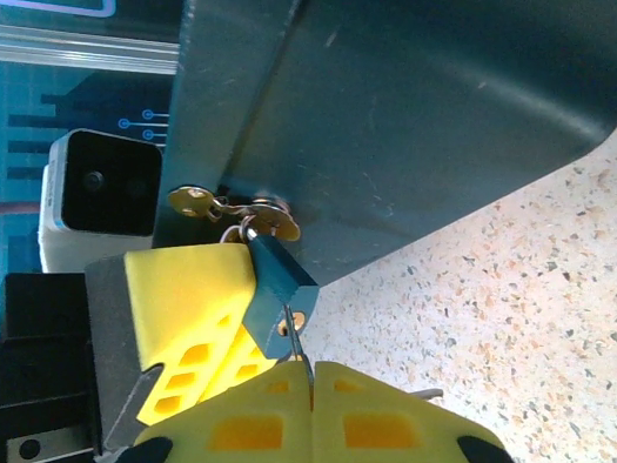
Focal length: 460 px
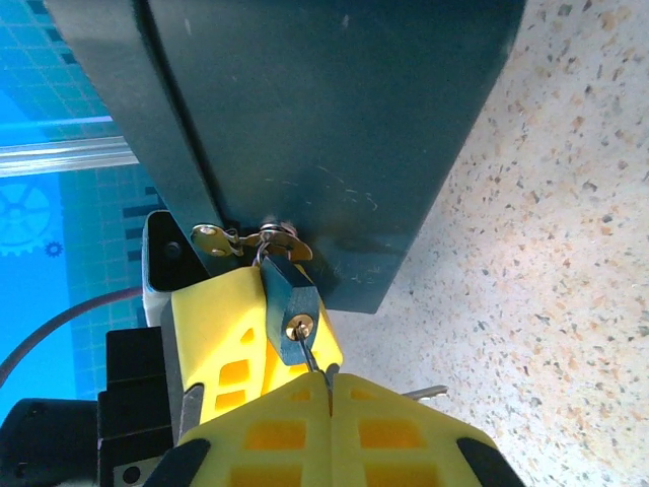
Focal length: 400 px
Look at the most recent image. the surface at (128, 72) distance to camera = 67 mm
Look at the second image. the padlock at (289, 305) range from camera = 104 mm
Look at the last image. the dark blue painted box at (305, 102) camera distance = 76 mm
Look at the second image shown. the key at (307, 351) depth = 108 mm
